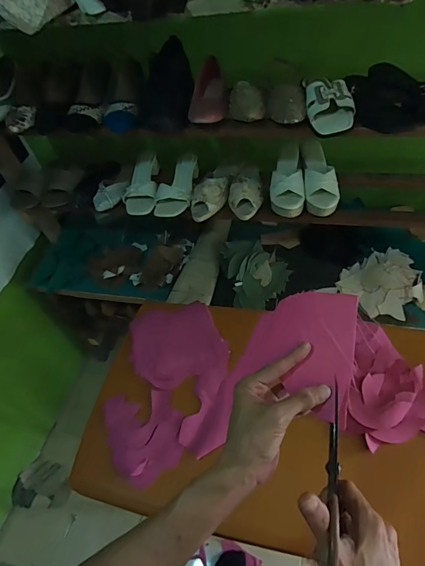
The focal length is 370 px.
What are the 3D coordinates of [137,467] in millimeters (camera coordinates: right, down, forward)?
(-148, 364, 723)

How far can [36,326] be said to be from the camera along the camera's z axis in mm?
1328

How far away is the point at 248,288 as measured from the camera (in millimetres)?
1055

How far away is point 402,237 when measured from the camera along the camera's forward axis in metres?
1.15

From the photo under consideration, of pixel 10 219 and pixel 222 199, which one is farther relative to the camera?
pixel 10 219

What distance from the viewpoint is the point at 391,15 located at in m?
0.81

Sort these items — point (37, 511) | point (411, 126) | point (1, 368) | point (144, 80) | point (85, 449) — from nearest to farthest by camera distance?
point (411, 126), point (85, 449), point (144, 80), point (1, 368), point (37, 511)

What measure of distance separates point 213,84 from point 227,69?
0.08 metres

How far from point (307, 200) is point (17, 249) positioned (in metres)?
0.94

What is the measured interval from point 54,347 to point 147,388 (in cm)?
77.0

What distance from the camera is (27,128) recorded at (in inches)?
32.17

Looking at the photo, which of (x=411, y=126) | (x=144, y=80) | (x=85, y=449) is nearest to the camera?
(x=411, y=126)

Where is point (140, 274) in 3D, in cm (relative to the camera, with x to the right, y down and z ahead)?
(-23.0, -2.6, 117.5)

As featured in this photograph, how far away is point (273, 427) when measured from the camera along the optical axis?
36.4 cm

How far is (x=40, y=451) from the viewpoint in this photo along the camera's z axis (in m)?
1.49

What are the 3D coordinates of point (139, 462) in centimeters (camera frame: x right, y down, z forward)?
(-14.5, 35.5, 72.9)

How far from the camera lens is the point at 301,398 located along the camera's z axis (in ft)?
1.25

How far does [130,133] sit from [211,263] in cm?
43.5

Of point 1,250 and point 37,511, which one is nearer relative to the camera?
point 1,250

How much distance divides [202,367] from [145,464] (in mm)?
229

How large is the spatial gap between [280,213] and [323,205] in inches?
4.06

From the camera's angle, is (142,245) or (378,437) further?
(142,245)

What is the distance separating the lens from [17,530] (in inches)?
52.35
